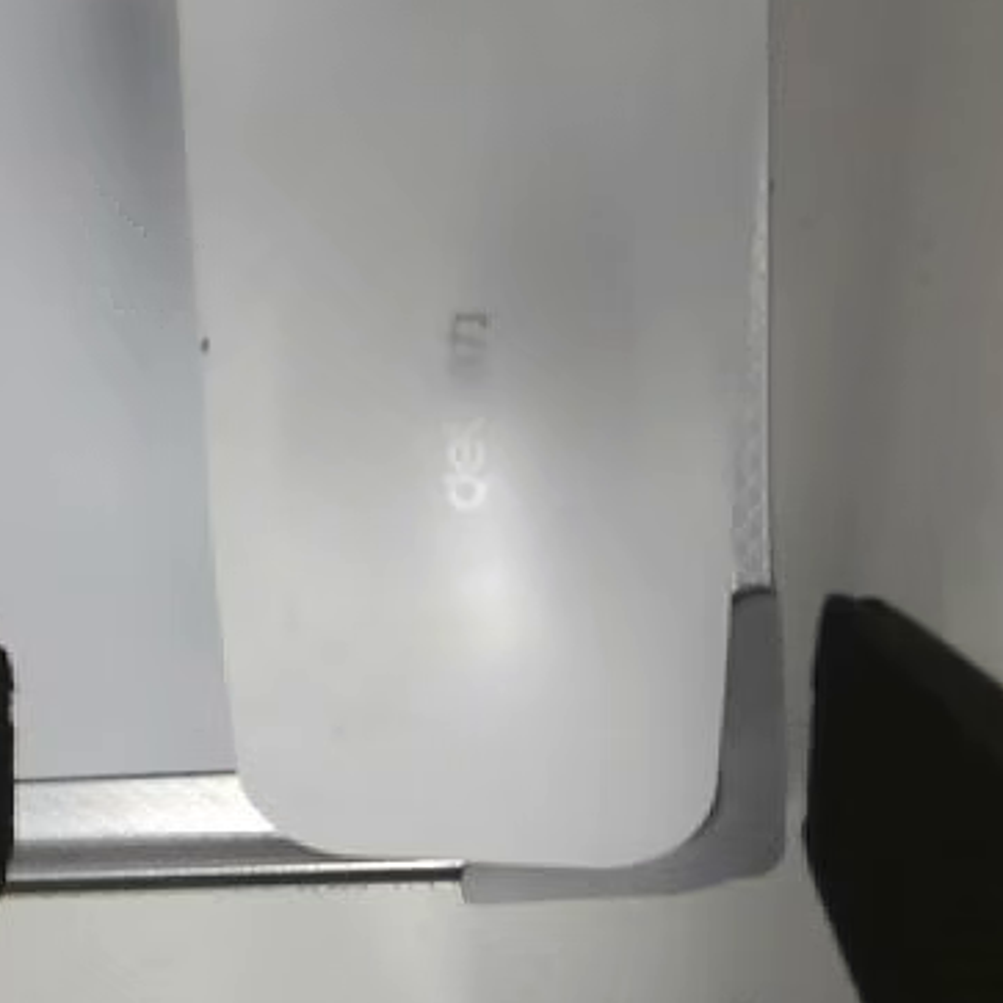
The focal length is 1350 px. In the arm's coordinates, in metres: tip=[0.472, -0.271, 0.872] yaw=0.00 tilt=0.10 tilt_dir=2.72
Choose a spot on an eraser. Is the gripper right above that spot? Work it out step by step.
Eraser: at (484, 324)
Where the gripper would land: (431, 487)
Error right in the picture ≈ 0.006 m
Error up in the picture ≈ 0.020 m
Picture right, in the arm's axes = (cos(yaw), sin(yaw)) = (cos(0.00), sin(0.00)) = (1.000, 0.000)
Picture up, in the arm's axes = (-sin(yaw), cos(yaw)) = (0.000, 1.000)
Move = error right * picture right + error up * picture up = 0.006 * (1.000, 0.000) + 0.020 * (0.000, 1.000) = (0.006, 0.020) m
Goal = tip + move = (0.472, -0.271) + (0.006, 0.020) = (0.478, -0.251) m
Distance to move = sqrt(0.006^2 + 0.020^2) = 0.021 m
Lined up (within 0.02 m)? 0.021 >= 0.02, so no
